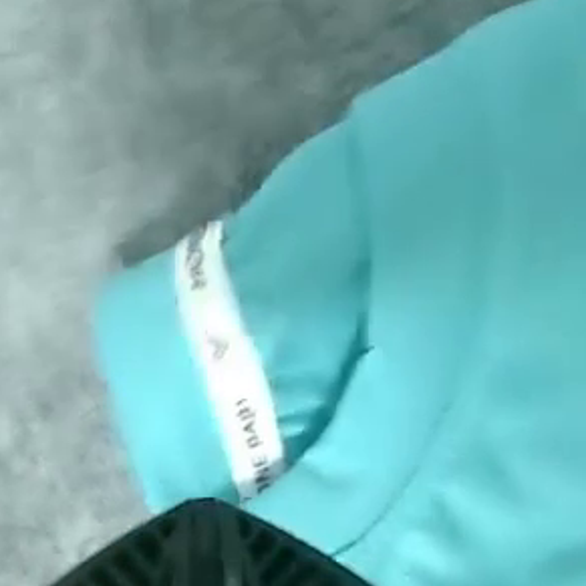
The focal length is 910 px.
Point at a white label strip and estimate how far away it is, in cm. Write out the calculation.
Location: (238, 389)
Edges: (191, 237), (265, 488)
Size in pixels = sqrt((265 - 191)^2 + (488 - 237)^2) = 262 px
True size: about 5.2 cm
Distance = focal length * true size / size in pixels = 910 * 5.2 / 262 = 18.1 cm
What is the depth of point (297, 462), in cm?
18.1
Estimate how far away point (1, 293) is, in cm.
18.7
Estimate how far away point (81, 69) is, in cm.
17.4
